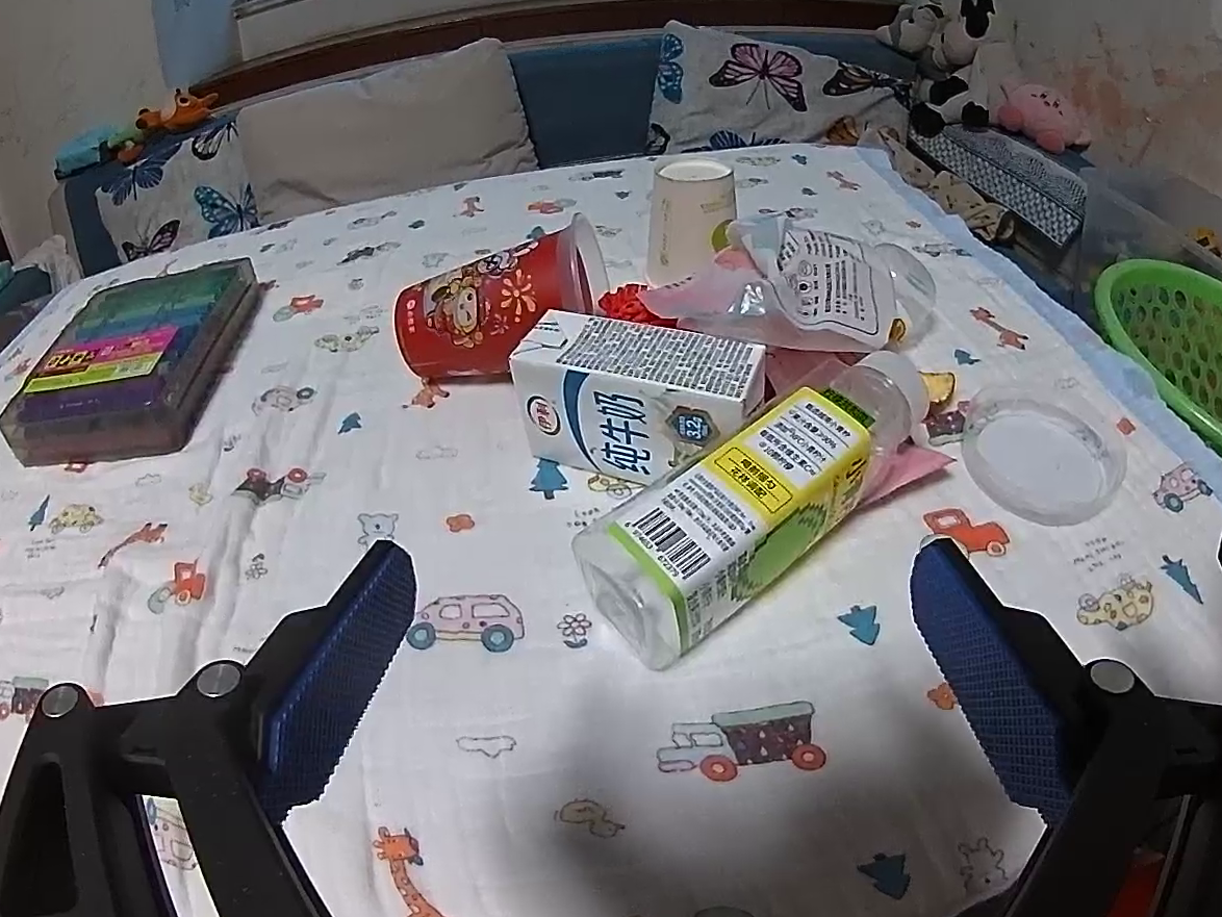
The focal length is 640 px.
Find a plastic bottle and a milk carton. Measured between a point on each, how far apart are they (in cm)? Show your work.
Plastic bottle: at (708, 536), depth ≈ 20.4 cm
Milk carton: at (620, 400), depth ≈ 27.0 cm
Gap in the image plane ≈ 5.2 cm
Depth gap = 27.0 - 20.4 = 6.6 cm
Straight-line distance = √(gap in the image plane² + depth gap²) = √(5.2² + 6.6²) = 8.4 cm
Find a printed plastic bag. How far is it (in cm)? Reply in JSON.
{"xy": [783, 283], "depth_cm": 28.7}
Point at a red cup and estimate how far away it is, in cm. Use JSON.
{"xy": [464, 321], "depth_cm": 33.1}
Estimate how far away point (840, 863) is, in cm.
15.5
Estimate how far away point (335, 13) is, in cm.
159.7
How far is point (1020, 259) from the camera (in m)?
1.117
